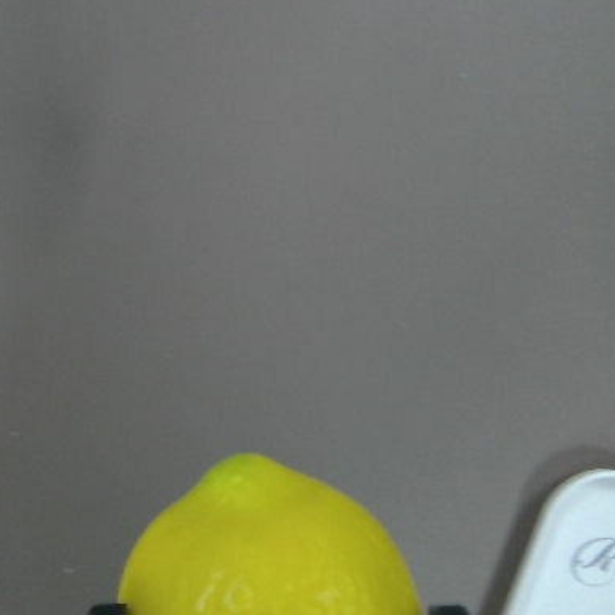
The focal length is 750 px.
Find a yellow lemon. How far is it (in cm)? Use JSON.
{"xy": [262, 538], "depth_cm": 14.7}
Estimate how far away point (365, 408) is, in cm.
38.0
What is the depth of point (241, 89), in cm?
37.6
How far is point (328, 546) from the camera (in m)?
0.146
